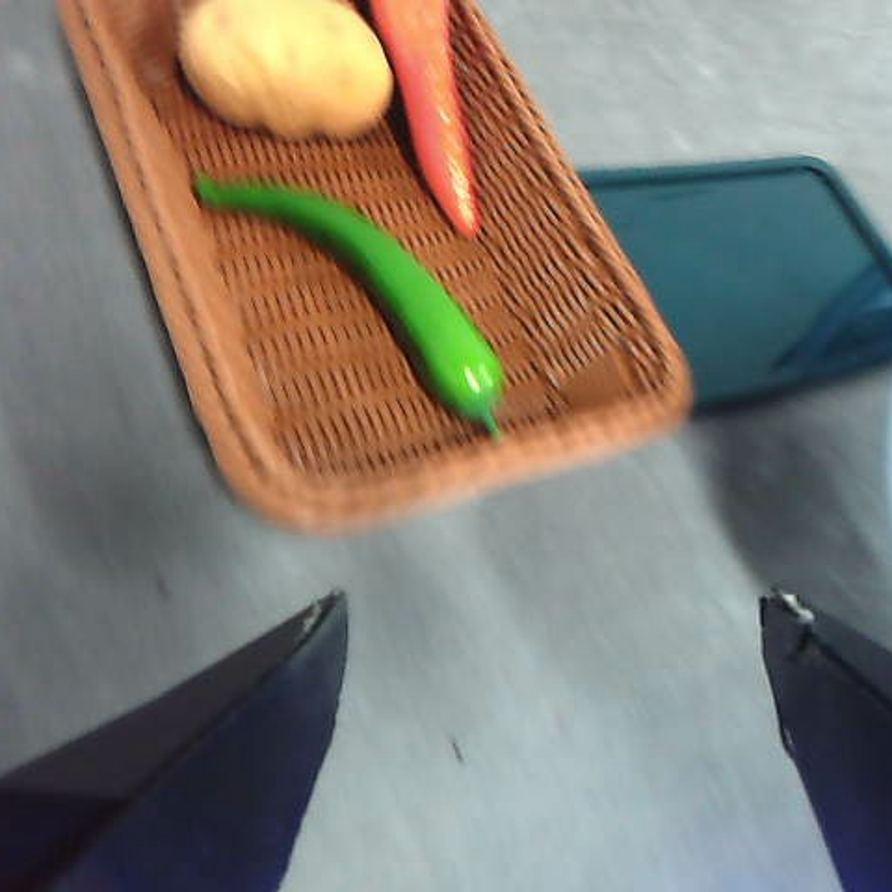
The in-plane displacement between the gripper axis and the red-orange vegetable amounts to 62 millimetres to the left and 79 millimetres up.
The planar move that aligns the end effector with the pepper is 61 millimetres to the left and 4 millimetres up.
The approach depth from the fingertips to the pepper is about 244 millimetres.
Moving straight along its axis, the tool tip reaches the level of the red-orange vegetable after 318 millimetres.
